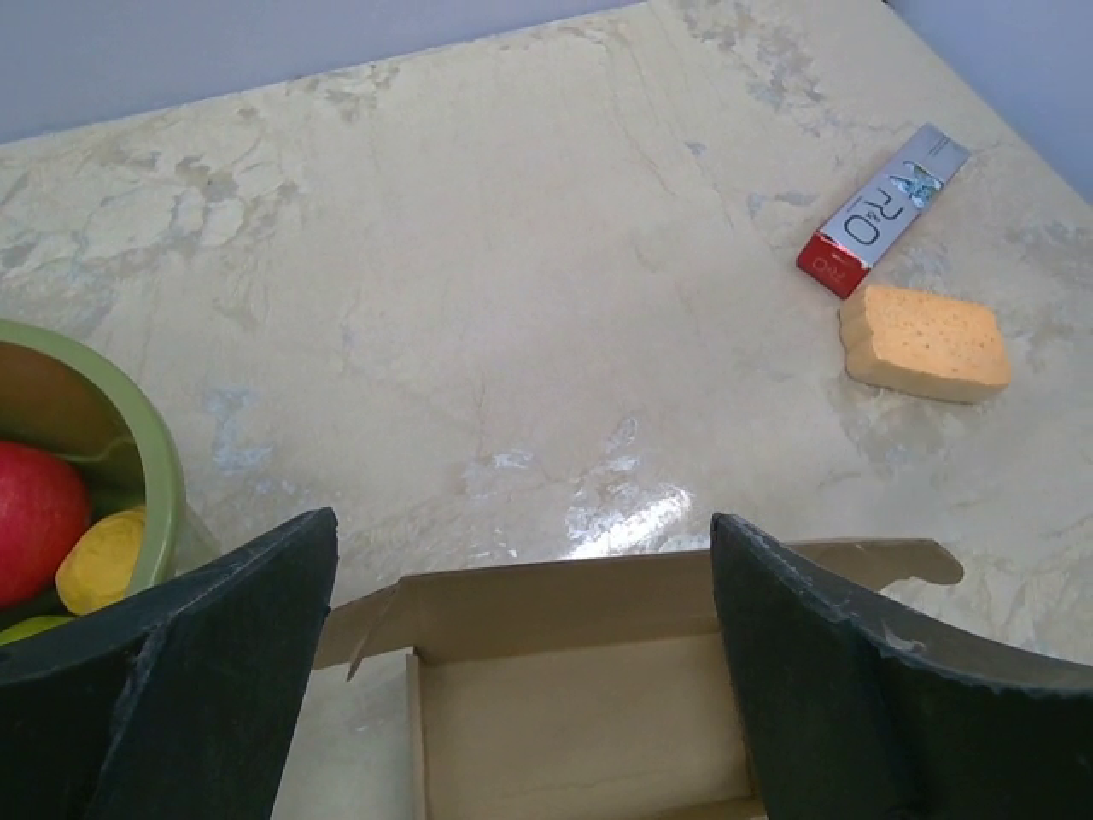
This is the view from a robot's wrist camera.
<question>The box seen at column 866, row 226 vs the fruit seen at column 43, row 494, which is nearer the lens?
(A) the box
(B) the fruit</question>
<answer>B</answer>
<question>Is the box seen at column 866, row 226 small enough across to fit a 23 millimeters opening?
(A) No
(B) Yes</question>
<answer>A</answer>
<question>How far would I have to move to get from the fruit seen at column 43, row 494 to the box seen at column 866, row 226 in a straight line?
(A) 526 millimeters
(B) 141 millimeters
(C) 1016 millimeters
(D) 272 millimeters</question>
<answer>A</answer>
